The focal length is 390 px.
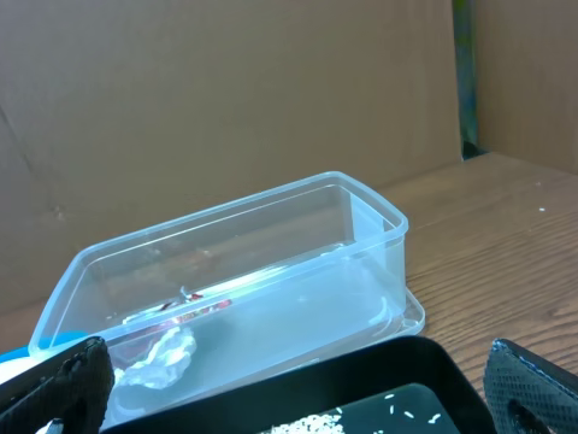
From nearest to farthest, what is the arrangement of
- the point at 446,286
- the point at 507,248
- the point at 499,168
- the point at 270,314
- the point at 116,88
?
1. the point at 270,314
2. the point at 446,286
3. the point at 507,248
4. the point at 116,88
5. the point at 499,168

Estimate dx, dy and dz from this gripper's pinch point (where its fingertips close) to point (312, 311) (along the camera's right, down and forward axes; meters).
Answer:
(0.018, 0.045, 0.235)

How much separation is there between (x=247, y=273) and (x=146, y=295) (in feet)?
0.410

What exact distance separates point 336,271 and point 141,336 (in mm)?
157

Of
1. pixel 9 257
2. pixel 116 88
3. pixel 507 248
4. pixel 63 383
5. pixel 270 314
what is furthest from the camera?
pixel 9 257

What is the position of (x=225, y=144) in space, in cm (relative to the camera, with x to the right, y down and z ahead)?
(-9.5, -10.9, 58.9)

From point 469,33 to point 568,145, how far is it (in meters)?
0.243

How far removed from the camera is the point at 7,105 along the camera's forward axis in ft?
1.628

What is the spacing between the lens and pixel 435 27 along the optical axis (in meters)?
0.615

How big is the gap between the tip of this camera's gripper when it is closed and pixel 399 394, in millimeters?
239

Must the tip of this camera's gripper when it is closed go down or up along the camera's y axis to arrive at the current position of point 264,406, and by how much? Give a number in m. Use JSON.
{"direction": "down", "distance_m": 0.108}

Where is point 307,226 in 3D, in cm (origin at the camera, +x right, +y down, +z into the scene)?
(2.4, 1.1, 49.6)

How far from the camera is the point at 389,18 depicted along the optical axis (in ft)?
1.937

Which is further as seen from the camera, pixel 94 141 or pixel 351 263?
pixel 94 141

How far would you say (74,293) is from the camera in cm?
37.7

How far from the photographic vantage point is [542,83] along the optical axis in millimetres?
558

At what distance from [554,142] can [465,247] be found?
266 mm

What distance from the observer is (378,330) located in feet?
1.167

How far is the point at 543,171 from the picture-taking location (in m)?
0.590

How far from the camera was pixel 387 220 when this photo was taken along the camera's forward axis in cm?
36.3

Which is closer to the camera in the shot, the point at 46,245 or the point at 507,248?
the point at 507,248

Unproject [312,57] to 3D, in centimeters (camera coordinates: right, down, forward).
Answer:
(3.5, -23.8, 57.9)

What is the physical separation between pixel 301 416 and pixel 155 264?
0.839 feet

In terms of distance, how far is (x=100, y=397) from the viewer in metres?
0.092

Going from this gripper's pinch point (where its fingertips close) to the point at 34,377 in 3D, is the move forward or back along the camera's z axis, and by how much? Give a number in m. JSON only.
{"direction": "back", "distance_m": 0.023}

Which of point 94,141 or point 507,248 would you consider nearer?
point 507,248

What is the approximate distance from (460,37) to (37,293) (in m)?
0.780
